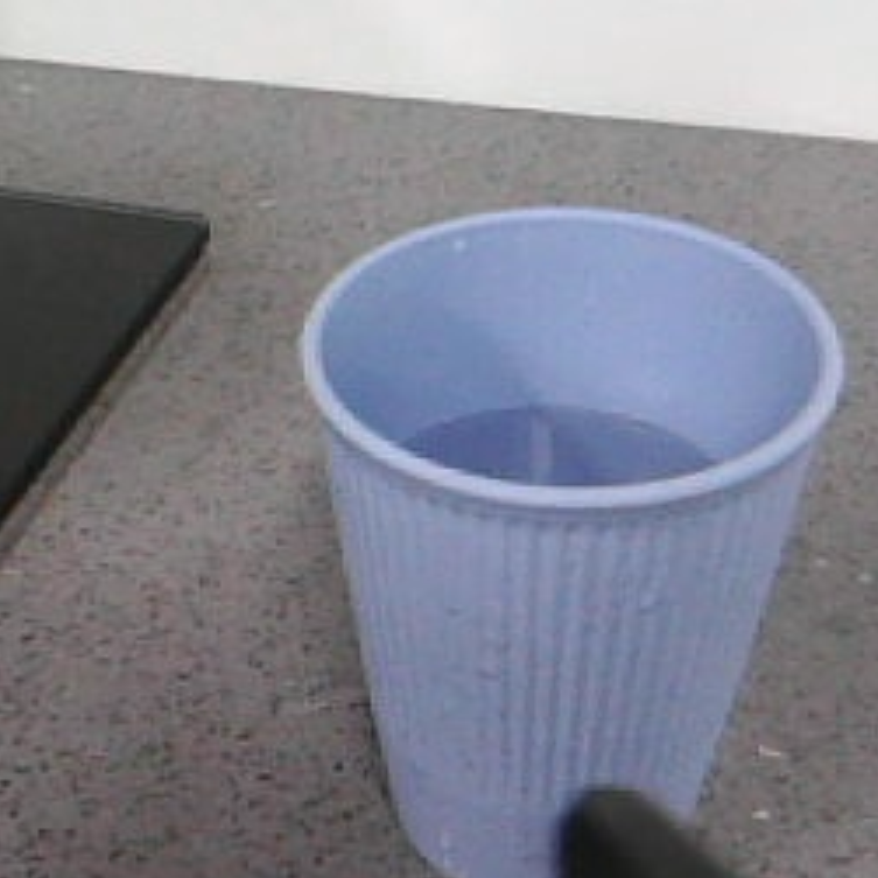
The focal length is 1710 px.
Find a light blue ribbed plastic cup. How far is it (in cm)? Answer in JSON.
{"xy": [575, 404], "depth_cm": 31.3}
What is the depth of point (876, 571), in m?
0.377
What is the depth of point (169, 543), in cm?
40.2
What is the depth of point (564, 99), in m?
0.563
